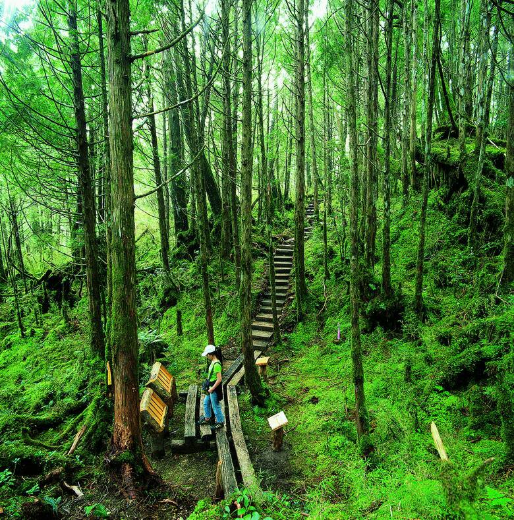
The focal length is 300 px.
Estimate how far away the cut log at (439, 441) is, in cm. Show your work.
Edges: (431, 422), (445, 461)
Physical size ≈ 40.9 cm
Apparent size = √((445 - 431)² + (461 - 422)²) = 41 px
Distance from the camera = focal length · physical size / apparent size = 300 · 40.9 / 41 = 299.3 cm
